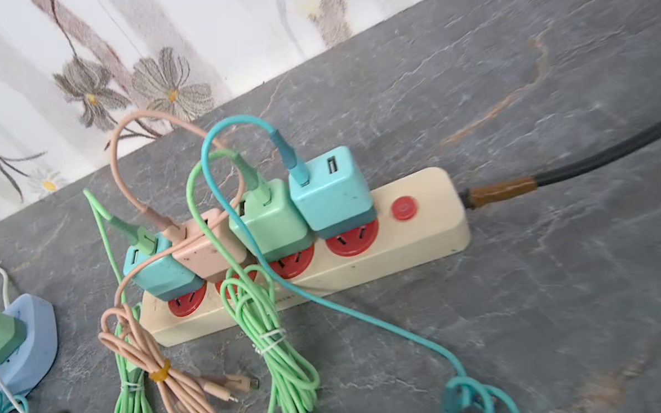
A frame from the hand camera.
Tell me: the spot at (484, 330) or the spot at (73, 119), which is nearer the camera?

the spot at (484, 330)

checking depth order, the spot at (299, 184) or the spot at (249, 141) nearer the camera?

the spot at (299, 184)

depth from camera for the spot at (311, 72)
(Unit: millimetres)

410 mm

Is the distance from the camera to the spot at (316, 16) smaller than the distance from the camera to the spot at (632, 58)? Return a boolean.

false

The spot at (299, 184) and the spot at (484, 330): distance, in millimetres?

126 mm

Report the point-to-point distance between the spot at (632, 58) and the spot at (316, 16). (Unit: millimetres)

267 mm

